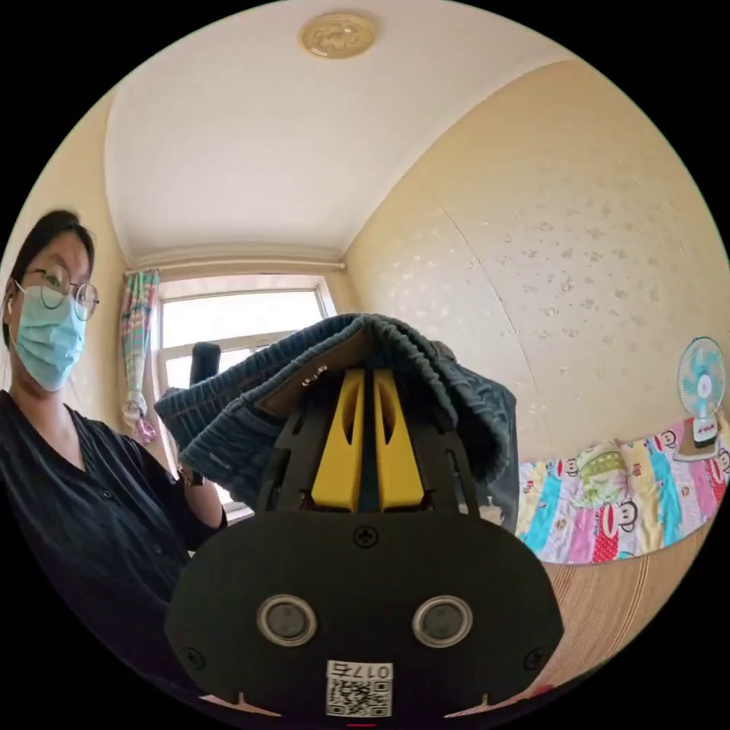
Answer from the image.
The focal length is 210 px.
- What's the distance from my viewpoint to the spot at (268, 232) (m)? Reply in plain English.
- The distance between the lens and the spot at (268, 232) is 1.847m.
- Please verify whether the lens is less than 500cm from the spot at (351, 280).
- Yep.
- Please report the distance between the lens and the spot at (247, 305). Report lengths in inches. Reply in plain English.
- Looking through the camera, the spot at (247, 305) is about 83.1in away.
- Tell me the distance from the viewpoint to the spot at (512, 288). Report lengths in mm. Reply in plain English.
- From the lens, the spot at (512, 288) is about 1150mm away.
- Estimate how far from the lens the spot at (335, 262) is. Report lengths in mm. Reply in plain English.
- The distance from the camera to the spot at (335, 262) is 2539mm.
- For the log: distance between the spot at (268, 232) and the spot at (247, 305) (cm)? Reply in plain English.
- The Euclidean distance from the spot at (268, 232) to the spot at (247, 305) measures 83.3cm.
